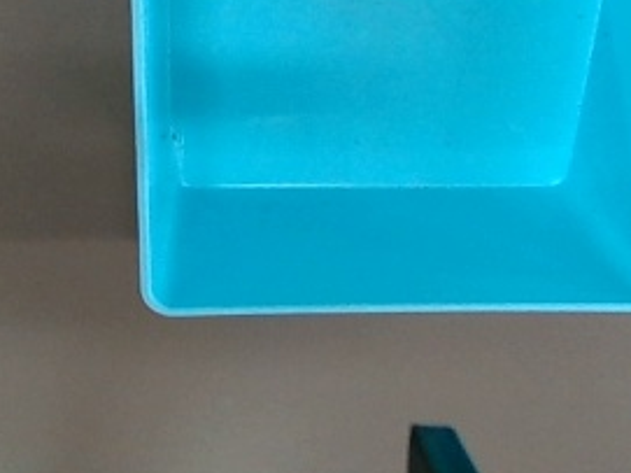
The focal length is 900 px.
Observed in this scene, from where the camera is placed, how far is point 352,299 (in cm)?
41.5

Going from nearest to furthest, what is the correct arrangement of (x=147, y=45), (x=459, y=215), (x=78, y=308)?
1. (x=147, y=45)
2. (x=459, y=215)
3. (x=78, y=308)

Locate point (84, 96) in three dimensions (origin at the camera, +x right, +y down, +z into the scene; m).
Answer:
(-0.119, -0.072, 0.449)

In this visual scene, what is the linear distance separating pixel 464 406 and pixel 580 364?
7.4 cm

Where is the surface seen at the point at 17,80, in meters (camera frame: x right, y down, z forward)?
(-0.152, -0.079, 0.440)

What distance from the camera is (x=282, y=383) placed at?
22.16 inches

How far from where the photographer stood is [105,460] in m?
0.579

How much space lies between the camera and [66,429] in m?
0.563

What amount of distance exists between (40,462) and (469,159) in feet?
1.066

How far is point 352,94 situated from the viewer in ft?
1.535

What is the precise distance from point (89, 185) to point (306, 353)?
168 mm

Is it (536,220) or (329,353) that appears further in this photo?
(329,353)

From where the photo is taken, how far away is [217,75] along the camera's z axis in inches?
17.83

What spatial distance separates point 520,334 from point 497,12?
203 mm

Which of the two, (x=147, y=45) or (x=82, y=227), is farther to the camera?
(x=82, y=227)

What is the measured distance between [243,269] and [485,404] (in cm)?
22.8

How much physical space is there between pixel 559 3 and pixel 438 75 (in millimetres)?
69

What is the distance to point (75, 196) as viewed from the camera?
18.85 inches

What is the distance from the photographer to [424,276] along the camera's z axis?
43.4 centimetres

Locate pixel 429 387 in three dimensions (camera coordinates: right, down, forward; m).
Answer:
(0.067, 0.090, 0.578)

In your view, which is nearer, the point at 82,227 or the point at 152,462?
the point at 82,227

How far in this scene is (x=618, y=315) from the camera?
0.565 meters

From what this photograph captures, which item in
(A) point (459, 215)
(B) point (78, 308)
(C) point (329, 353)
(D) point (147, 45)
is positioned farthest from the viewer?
(C) point (329, 353)
